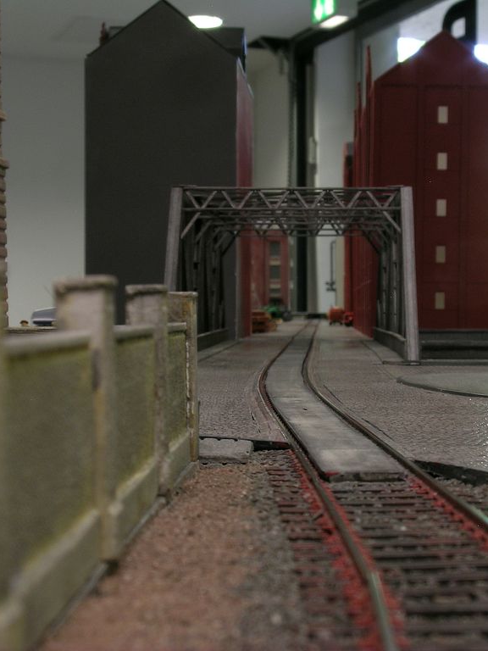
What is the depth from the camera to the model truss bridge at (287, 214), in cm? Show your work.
Edges: (163, 273), (416, 273)
Physical span across the view ≈ 14.8 cm
Apparent span = 416 - 163 = 253 px
Focal length ≈ 1330 px
Depth = focal length · physical span / apparent span = 1330 · 14.8 / 253 = 77.8 cm
